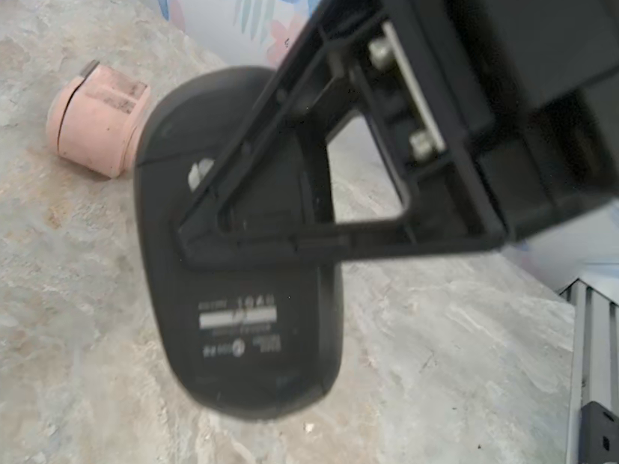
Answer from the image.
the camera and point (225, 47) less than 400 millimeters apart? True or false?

False

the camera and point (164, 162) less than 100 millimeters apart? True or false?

False

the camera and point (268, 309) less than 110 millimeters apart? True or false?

False

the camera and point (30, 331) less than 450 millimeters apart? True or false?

True

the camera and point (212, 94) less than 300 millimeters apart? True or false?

True

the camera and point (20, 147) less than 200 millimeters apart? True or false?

False

